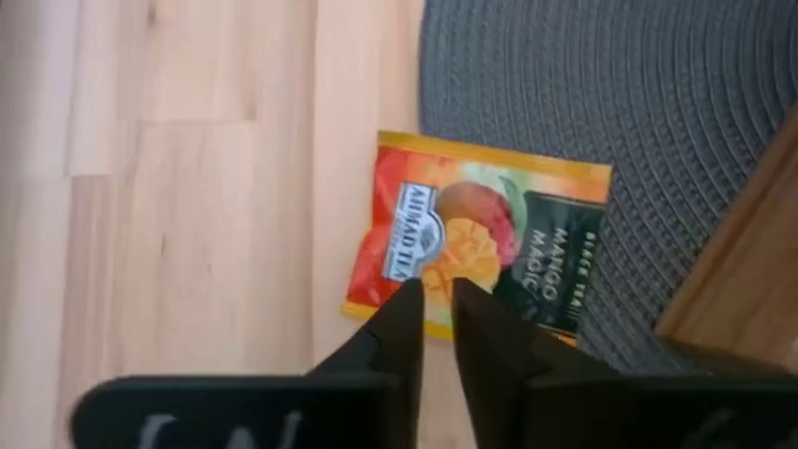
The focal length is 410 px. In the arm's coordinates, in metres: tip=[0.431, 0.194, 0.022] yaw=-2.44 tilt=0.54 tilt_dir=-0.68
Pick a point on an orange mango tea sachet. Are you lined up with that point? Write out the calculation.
Orange mango tea sachet: pixel (480, 237)
Going straight down, the gripper lands at: (441, 299)
Offset right in the image ≈ 0.013 m
Offset up in the image ≈ 0.020 m
Image right, in the arm's axes = (cos(yaw), sin(yaw)) = (cos(-2.44), sin(-2.44)) = (-0.764, -0.645)
Image up, in the arm's axes = (-sin(yaw), cos(yaw)) = (0.645, -0.764)
Move = offset right × image right + offset up × image up = 0.013 × (-0.764, -0.645) + 0.020 × (0.645, -0.764) = (0.003, -0.024) m
New position = tip + move = (0.431, 0.194) + (0.003, -0.024) = (0.434, 0.170) m
Distance to move = √(0.003² + (-0.024)²) = 0.024 m
Lined up (within 0.02 m)? 0.024 ≥ 0.02, so no
